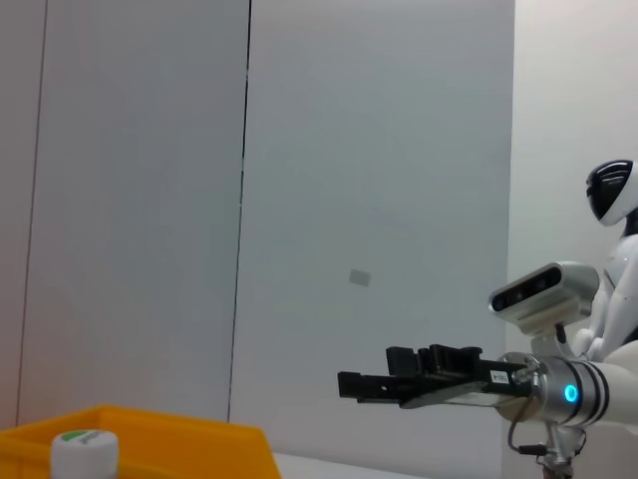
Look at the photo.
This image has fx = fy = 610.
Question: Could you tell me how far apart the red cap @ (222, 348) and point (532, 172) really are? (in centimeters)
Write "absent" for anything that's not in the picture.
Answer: absent

Question: Can you tell how far point (359, 201) is from the camera? (in centimeters)
Answer: 89.0 cm

Question: From the camera's point of view, is the bottle cap more than 60 cm away? Write "absent" for anything that's not in the picture.
Answer: no

